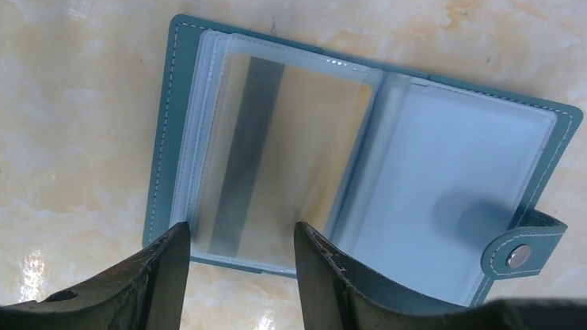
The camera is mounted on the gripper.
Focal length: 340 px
[request] Looking at the image, is the teal card holder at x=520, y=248 situated on the gripper's left or right?
[reply] right
